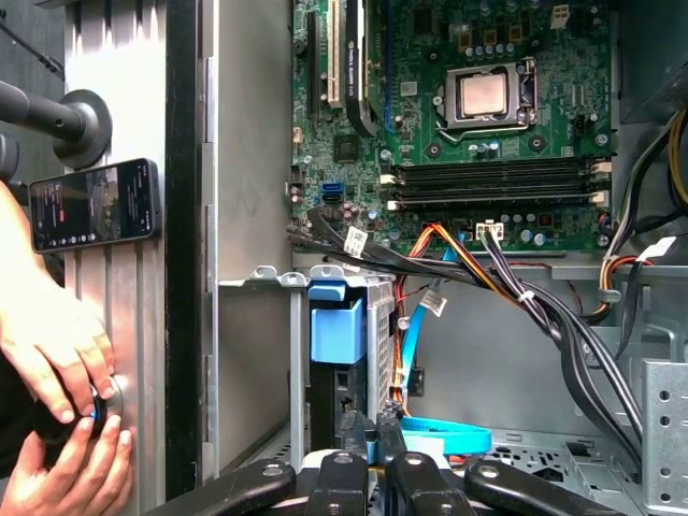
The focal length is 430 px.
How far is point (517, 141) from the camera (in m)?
0.319
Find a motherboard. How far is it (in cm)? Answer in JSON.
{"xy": [457, 113], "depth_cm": 32.7}
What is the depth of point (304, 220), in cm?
36.2
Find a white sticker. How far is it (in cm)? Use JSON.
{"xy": [433, 301], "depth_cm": 29.8}
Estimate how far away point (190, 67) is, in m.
0.213
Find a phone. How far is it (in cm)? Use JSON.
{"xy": [105, 204], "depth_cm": 42.7}
